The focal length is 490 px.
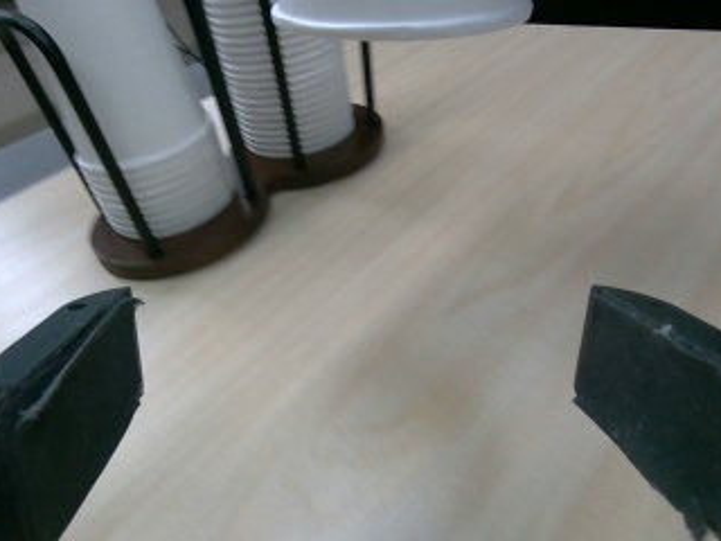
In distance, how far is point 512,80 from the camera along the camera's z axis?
0.377 meters

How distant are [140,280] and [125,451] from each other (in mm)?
101

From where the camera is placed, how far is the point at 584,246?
22.7 centimetres

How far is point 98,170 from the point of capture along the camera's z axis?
0.752ft

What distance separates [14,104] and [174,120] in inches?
55.24

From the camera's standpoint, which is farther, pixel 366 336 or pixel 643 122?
pixel 643 122

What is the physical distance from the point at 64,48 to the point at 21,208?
17.9cm

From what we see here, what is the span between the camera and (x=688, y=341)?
0.073 m

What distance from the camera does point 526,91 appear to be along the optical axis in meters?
0.360

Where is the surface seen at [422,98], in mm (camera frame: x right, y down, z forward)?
(46, -130, 373)

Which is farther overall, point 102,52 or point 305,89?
point 305,89

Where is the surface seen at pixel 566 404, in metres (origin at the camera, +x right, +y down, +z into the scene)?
(0.068, 0.045, 0.168)

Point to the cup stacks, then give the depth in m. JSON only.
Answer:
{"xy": [170, 158], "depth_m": 0.231}

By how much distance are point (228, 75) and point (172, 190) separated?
87 mm

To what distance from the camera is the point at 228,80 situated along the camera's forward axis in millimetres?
285

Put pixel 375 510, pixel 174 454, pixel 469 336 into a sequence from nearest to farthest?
pixel 375 510, pixel 174 454, pixel 469 336

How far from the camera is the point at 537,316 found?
199 mm

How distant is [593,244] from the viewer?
22.7 centimetres
